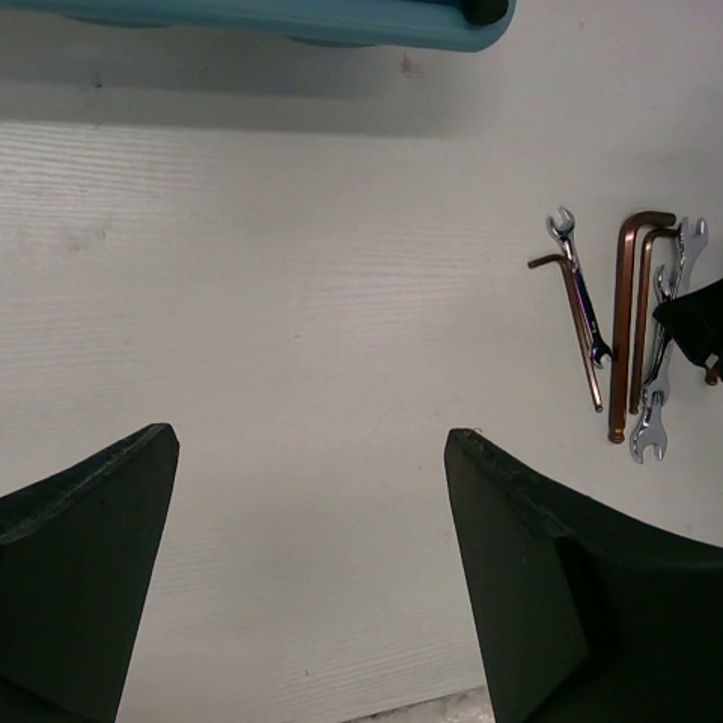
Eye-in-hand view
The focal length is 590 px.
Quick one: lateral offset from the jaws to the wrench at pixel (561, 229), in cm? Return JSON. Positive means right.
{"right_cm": 16.7}
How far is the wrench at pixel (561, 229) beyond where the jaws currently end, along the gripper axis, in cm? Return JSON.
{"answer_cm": 26.3}
